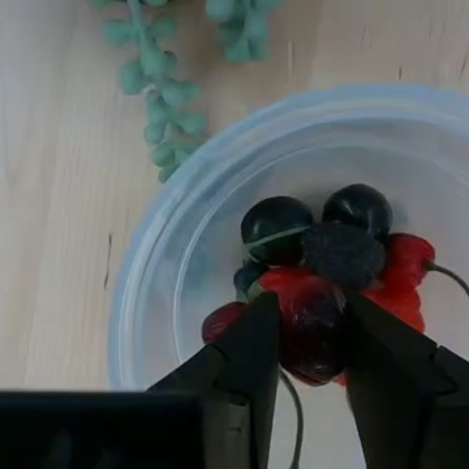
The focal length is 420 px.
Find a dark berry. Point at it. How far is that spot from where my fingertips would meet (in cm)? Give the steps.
Where the fingertips would meet: at (312, 313), depth ≈ 11.0 cm
Dark berry: at (276, 220), depth ≈ 14.3 cm
Forward = object depth − fingertip depth = 14.3 − 11.0 = 3.3 cm
Right of the fingertips ≈ -0.9 cm
Down from the fingertips ≈ -2.5 cm
Total distance = √(forward² + right² + down²) = √(3.3² + (-0.9)² + (-2.5)²) = 4.2 cm
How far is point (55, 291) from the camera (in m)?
0.173
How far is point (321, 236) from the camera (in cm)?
13.5
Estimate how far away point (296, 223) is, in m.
0.142
